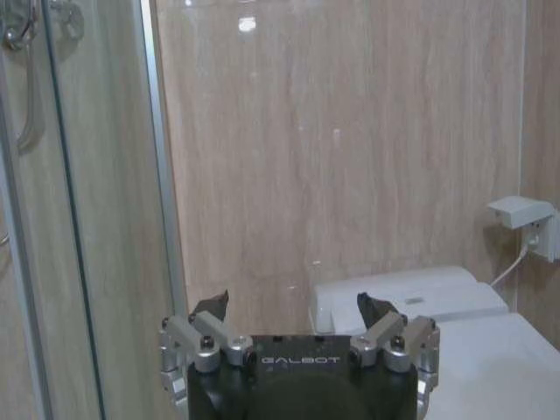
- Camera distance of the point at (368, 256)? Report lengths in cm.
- Around 89.2 centimeters.
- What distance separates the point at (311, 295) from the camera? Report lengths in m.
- Around 0.892 meters.
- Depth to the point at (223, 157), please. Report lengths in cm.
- Around 83.6 centimeters.
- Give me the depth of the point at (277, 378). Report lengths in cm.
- Around 13.1 centimeters.
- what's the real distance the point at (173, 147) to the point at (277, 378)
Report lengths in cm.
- Around 80.0 centimeters.
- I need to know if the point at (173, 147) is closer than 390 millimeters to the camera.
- No.
